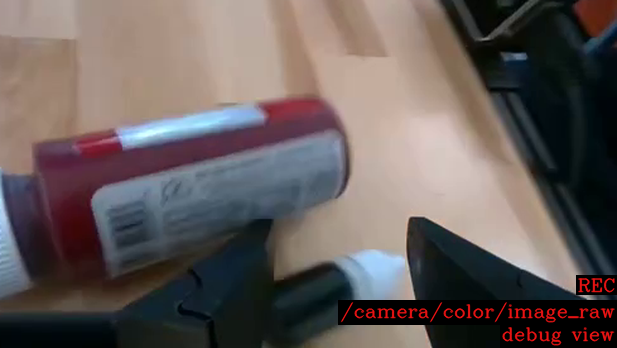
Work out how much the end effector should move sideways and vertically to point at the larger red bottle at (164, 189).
left 0.042 metres, then up 0.019 metres
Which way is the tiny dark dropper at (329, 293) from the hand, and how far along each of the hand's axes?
left 0.004 metres, then down 0.015 metres, then back 0.003 metres
